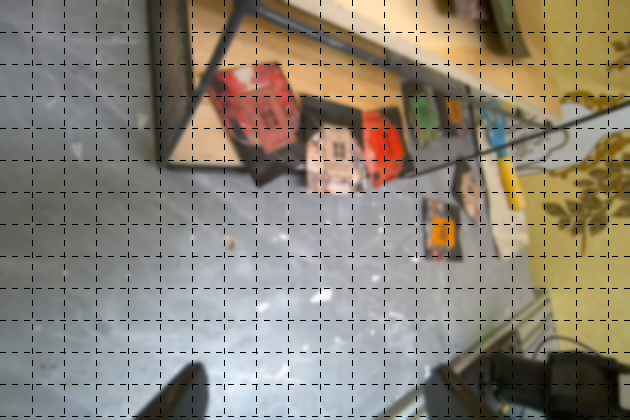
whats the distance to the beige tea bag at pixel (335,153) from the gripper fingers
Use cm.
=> 22
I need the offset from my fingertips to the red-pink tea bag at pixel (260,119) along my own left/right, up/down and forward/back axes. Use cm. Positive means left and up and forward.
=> [4, 5, 19]
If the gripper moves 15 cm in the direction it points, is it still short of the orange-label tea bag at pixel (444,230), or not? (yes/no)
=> yes
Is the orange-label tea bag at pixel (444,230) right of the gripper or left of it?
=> right
